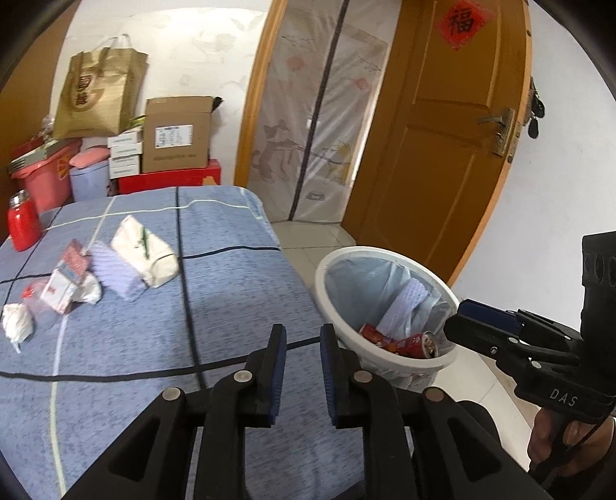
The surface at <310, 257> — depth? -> 132.6 centimeters
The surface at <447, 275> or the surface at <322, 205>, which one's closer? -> the surface at <447, 275>
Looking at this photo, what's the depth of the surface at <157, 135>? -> 57.4 centimeters
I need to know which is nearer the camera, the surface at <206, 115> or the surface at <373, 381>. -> the surface at <373, 381>
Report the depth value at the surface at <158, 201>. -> 39.3 centimeters
